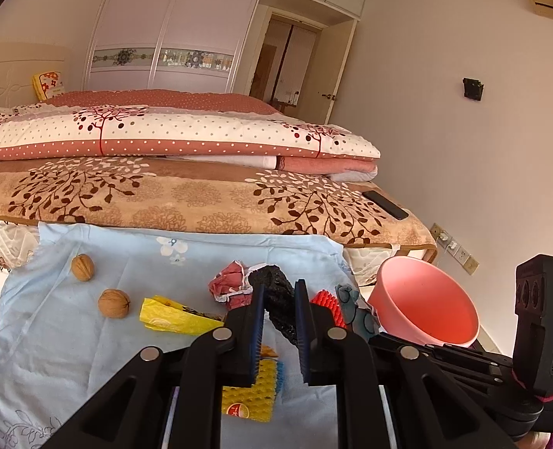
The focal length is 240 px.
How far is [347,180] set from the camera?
77.8 centimetres

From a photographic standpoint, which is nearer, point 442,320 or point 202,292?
point 202,292

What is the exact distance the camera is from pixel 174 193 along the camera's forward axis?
45.5cm

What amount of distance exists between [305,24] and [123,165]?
3.42 metres

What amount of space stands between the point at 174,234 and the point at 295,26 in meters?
3.67

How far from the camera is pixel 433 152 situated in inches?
51.90

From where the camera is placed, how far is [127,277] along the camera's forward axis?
26.3cm

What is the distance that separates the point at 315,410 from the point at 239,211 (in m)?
0.37

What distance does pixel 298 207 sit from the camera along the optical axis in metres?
0.53

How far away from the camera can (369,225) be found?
55.9cm

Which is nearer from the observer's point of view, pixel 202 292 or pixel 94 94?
pixel 202 292

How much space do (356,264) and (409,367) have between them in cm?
56.0

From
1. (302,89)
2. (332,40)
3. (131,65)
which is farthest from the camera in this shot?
(302,89)

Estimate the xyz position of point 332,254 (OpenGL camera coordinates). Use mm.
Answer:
(100, -54, -417)

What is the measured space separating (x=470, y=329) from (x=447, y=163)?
134.2 cm

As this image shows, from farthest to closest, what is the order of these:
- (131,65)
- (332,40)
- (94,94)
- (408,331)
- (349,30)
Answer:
1. (332,40)
2. (349,30)
3. (131,65)
4. (94,94)
5. (408,331)

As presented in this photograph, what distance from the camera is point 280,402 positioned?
183 millimetres

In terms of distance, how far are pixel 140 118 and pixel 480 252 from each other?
1.65 m

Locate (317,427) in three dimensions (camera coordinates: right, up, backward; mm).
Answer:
(38, -191, -163)

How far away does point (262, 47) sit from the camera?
2755mm

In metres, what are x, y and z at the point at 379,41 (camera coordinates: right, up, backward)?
(1.005, 1.812, -1.682)

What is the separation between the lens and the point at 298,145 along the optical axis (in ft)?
2.09

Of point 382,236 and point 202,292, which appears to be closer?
point 202,292
